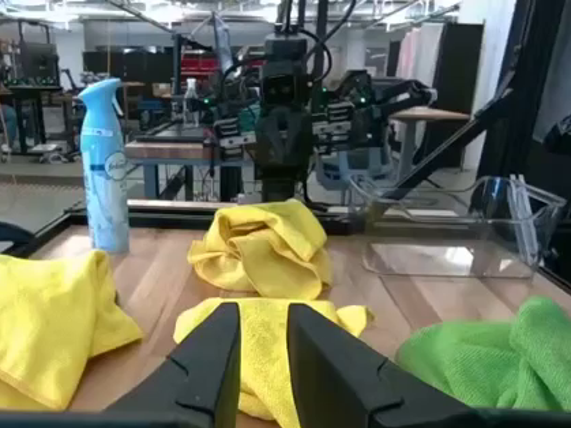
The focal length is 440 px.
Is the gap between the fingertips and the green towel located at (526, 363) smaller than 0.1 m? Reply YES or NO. NO
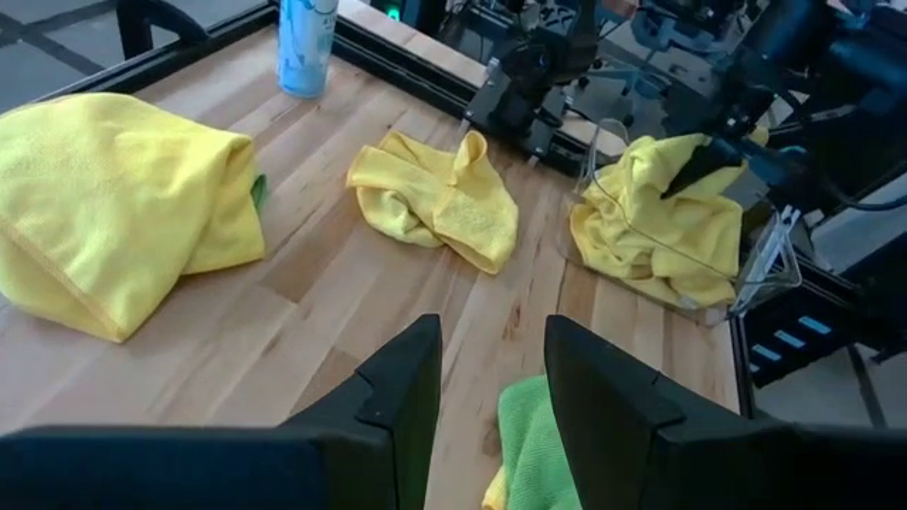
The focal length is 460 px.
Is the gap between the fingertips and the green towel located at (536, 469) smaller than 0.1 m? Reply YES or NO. NO
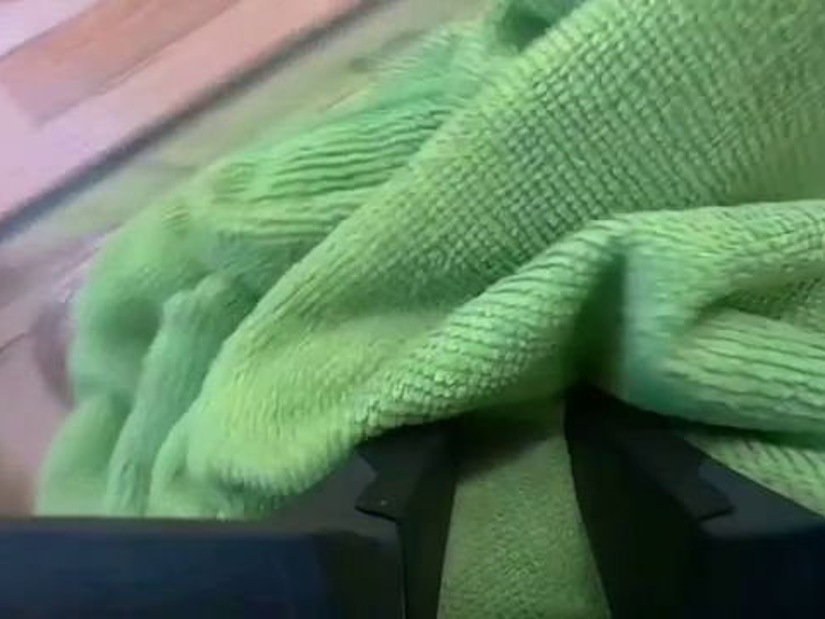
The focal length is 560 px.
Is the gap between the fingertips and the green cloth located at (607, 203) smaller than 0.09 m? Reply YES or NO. YES
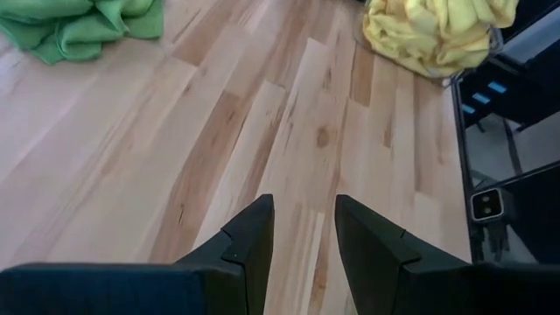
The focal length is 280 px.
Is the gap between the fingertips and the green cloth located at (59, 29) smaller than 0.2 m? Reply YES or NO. NO
